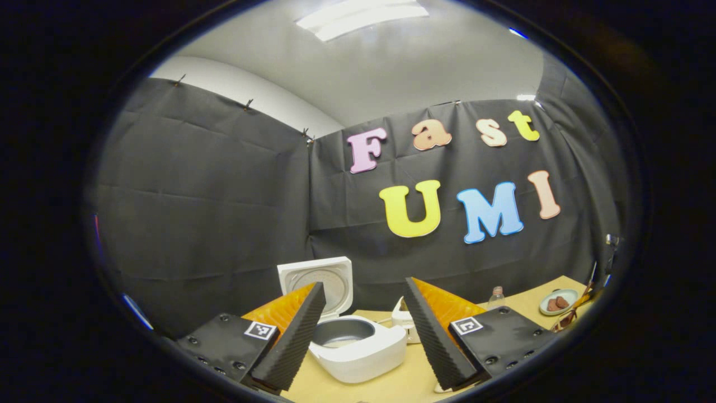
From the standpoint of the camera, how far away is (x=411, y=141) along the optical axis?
3.478 feet

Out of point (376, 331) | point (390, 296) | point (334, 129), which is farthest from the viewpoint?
point (334, 129)

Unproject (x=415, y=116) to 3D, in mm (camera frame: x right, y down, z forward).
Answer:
(407, -702, 1093)

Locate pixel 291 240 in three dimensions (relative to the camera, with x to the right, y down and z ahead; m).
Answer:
(-0.435, 0.273, 1.077)

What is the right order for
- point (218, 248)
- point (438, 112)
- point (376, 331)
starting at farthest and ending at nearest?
point (438, 112) → point (218, 248) → point (376, 331)

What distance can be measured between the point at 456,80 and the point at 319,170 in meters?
2.417

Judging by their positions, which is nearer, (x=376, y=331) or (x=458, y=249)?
(x=376, y=331)

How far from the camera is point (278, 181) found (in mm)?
1100

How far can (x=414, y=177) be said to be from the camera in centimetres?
99.4

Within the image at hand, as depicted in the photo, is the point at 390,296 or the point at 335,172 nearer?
the point at 390,296

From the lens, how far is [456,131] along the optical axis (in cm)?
92.0

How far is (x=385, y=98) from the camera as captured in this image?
7.966 feet

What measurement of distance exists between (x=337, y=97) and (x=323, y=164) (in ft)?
6.481

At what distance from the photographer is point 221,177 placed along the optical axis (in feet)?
2.392

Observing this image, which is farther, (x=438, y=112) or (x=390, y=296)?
(x=438, y=112)

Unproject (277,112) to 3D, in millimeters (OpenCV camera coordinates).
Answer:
(-1122, -1411, 1977)

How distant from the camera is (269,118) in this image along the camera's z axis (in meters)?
1.108

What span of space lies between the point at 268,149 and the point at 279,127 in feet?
0.934

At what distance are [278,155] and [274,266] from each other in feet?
2.757

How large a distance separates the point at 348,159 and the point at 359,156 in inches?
3.46

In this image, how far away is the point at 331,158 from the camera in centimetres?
132.9

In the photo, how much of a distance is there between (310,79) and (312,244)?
2.608 meters

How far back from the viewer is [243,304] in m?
0.641
